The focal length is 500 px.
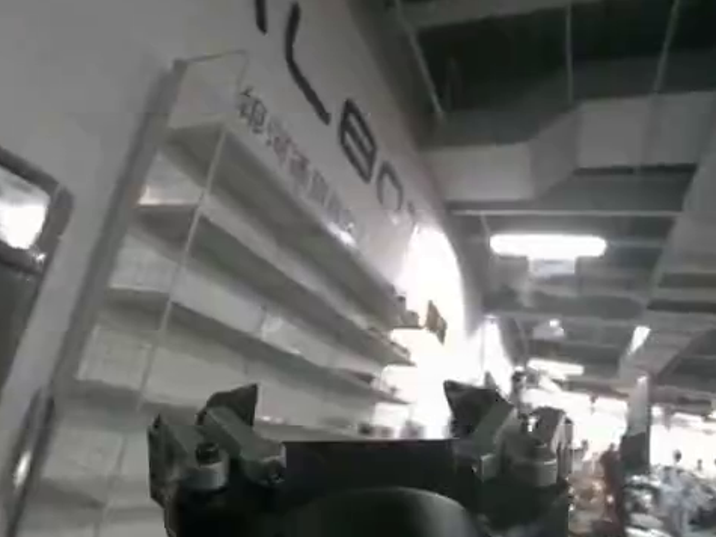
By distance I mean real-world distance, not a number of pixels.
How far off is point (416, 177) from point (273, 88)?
2.647 meters

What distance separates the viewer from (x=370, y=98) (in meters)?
4.015

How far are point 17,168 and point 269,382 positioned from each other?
248.4cm

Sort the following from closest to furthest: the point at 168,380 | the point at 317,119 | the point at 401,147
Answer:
the point at 168,380
the point at 317,119
the point at 401,147

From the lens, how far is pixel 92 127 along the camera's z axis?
1749mm

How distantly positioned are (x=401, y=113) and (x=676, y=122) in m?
2.291

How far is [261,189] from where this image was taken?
2.523m

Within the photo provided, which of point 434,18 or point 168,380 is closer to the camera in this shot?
point 168,380

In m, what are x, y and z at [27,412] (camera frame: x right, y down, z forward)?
(-1.117, 0.486, 1.610)

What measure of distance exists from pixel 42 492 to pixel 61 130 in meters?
1.264

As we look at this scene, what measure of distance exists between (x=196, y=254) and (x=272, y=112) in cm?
97.4

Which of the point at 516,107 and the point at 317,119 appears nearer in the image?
the point at 317,119

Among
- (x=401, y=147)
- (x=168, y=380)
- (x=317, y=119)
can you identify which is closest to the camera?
(x=168, y=380)

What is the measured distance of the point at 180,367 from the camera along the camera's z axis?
229.6cm

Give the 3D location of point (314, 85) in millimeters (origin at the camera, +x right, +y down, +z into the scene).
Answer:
(-283, -1164, 3188)

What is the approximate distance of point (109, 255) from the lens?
181.8 centimetres

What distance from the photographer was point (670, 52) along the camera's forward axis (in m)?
4.139

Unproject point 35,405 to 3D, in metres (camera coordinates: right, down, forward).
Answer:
(-1.107, 0.467, 1.635)

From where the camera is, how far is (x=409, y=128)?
4919mm

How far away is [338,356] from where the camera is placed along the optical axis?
3.778 m

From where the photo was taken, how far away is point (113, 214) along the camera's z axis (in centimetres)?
186.1

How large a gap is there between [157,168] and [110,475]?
1.258 m
